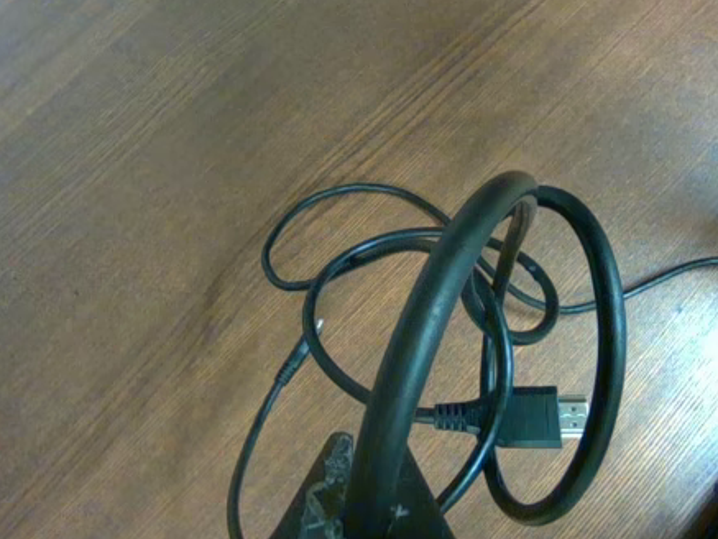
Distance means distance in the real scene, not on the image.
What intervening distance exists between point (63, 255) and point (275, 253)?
6.90 inches

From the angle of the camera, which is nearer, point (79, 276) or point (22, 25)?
point (79, 276)

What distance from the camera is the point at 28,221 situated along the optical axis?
17.63 inches

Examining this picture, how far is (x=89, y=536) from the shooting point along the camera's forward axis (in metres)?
0.368

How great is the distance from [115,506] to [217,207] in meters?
0.228

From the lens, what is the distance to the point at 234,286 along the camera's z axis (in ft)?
1.334

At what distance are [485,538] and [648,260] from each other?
221 millimetres

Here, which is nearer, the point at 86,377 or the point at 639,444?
the point at 639,444

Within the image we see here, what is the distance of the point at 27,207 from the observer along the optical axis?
45.2cm

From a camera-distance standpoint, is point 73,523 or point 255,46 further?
point 255,46

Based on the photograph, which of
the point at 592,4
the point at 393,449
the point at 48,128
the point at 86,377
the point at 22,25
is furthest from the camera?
the point at 22,25

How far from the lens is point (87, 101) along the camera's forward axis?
476 mm

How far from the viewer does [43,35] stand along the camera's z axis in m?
0.505

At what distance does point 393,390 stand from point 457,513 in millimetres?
307

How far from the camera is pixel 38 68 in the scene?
49.5 cm

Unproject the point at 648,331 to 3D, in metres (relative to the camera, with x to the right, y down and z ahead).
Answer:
(0.199, 0.042, 0.358)

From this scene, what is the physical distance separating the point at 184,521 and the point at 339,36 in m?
0.397

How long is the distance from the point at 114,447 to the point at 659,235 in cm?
41.9

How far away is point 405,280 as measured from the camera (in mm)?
391

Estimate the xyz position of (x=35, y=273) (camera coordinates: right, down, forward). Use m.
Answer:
(-0.259, 0.003, 0.432)

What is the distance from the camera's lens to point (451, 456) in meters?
0.352

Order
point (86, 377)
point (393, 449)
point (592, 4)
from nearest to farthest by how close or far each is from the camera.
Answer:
1. point (393, 449)
2. point (86, 377)
3. point (592, 4)

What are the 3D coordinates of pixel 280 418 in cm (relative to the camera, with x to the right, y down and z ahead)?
(-5.5, 10.4, 37.3)
